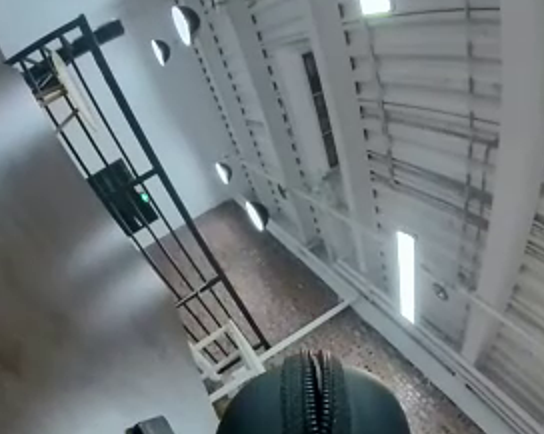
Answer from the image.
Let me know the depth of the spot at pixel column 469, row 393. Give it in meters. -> about 2.76 m
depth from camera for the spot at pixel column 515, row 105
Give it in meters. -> about 1.36 m
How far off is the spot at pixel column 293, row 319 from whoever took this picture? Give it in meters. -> about 4.62 m
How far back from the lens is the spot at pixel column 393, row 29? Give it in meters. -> about 2.29 m
